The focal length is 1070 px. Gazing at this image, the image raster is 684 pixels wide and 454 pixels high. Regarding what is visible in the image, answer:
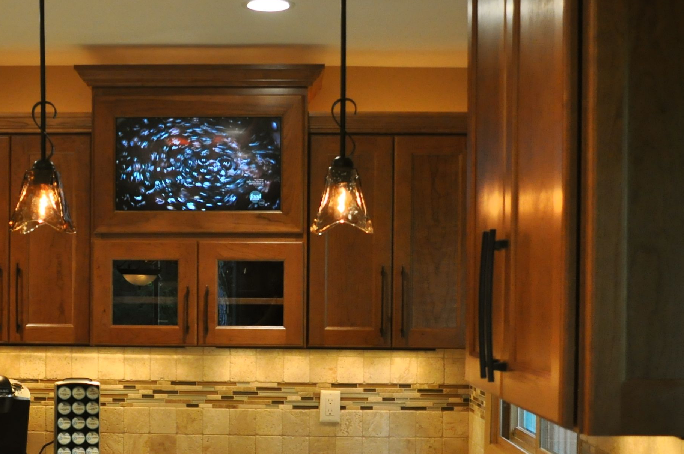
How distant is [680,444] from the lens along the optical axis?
1878 mm

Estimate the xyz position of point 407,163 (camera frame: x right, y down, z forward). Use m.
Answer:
(0.24, -0.23, 4.08)

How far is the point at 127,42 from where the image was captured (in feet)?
12.7

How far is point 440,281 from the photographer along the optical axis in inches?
160

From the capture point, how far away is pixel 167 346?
4.10 metres

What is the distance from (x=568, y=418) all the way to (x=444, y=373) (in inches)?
110

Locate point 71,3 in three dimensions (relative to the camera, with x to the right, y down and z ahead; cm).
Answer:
(-85, -70, 334)

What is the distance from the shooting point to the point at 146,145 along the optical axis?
3.97 m

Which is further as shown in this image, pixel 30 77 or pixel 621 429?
pixel 30 77

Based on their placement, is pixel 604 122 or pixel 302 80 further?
pixel 302 80

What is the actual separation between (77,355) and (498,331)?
2.64 meters

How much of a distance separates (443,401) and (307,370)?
0.56 m

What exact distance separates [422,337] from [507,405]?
0.39 metres

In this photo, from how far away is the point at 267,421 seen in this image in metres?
4.24

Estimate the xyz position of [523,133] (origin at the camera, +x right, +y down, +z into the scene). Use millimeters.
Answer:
(295, -151, 1849)

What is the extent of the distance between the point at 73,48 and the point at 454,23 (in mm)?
1398

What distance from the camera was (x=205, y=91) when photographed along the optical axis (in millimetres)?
3965

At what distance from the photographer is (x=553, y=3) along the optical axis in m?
1.66

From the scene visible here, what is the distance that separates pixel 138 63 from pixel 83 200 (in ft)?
1.88

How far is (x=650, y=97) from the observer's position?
5.02 ft

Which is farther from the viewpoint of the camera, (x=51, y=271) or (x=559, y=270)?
(x=51, y=271)
